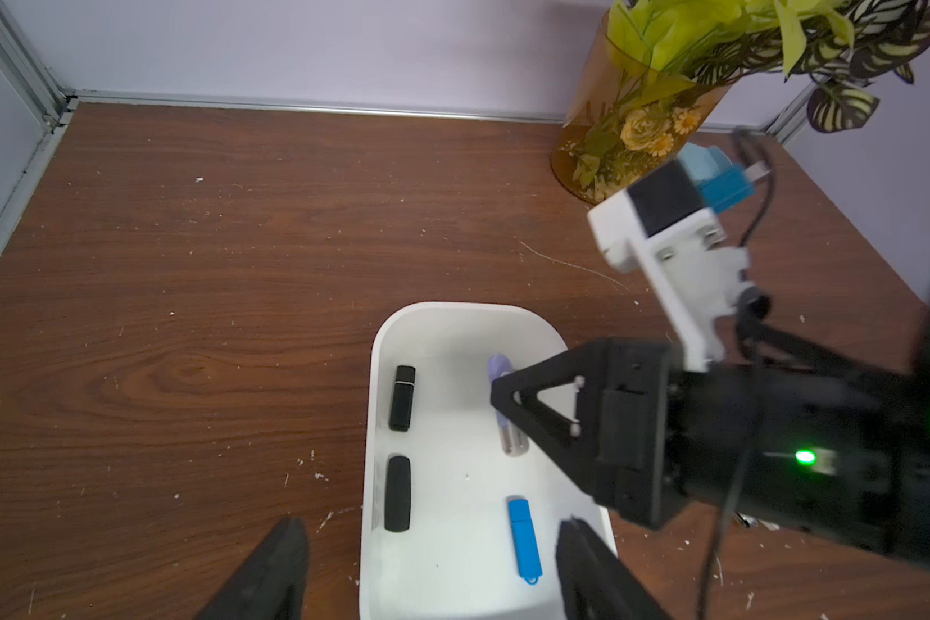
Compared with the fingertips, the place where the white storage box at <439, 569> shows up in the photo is lower.
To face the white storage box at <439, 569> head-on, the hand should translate 0.4 centimeters to the right and 20.4 centimeters down.
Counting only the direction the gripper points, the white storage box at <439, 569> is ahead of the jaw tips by 10.6 centimeters.
